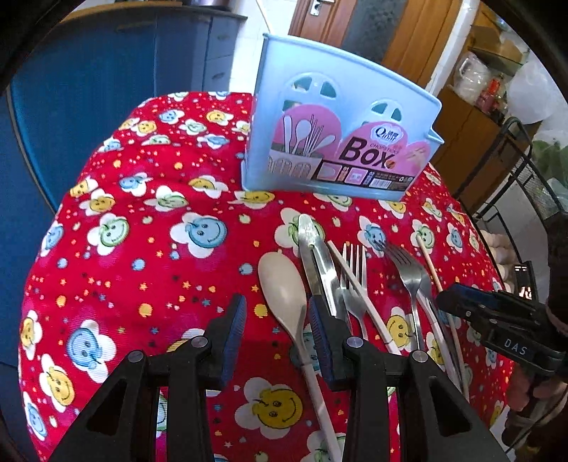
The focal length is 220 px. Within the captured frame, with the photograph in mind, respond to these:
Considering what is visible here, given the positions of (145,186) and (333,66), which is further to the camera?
(145,186)

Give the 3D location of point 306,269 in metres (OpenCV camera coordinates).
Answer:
(0.019, 0.018, 0.151)

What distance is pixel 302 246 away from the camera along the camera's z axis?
0.523ft

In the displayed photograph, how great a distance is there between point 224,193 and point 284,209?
0.059 meters

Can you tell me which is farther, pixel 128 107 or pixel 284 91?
pixel 128 107

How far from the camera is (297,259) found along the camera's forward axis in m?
0.158

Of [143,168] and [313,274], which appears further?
[143,168]

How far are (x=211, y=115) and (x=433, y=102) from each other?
28.2 cm

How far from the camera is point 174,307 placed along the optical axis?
0.394 ft

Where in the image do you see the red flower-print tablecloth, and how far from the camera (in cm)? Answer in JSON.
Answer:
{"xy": [149, 227], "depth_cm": 13.8}

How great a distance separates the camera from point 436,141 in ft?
0.522

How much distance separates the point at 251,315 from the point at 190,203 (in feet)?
0.356

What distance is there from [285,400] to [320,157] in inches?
6.82

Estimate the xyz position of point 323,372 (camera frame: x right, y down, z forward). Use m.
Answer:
(0.018, 0.051, 0.076)

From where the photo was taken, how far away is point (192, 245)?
0.456ft

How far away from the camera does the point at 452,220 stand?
232 mm

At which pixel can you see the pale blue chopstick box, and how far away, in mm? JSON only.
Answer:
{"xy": [341, 135], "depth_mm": 147}

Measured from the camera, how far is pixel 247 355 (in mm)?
115

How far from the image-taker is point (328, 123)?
13.9 centimetres
